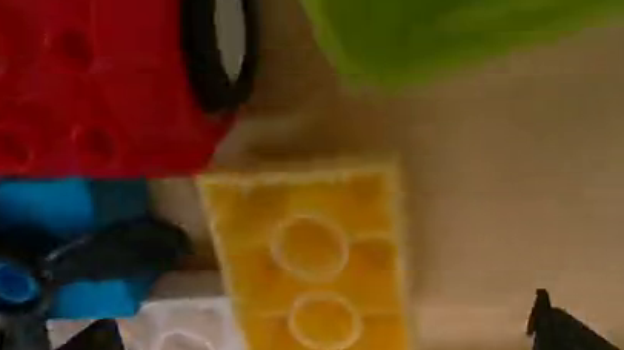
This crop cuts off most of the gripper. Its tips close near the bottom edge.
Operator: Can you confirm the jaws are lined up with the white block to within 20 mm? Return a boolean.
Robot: false
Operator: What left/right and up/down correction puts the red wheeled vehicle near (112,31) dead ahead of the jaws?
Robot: 29 mm left and 49 mm up.
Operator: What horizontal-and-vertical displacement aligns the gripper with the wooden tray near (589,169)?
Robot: The move is 49 mm right and 17 mm up.
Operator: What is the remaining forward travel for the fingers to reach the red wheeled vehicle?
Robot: I'd say 8 mm.
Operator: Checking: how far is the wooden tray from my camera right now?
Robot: About 112 mm from the camera.
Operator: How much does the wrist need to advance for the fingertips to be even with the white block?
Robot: 26 mm forward.
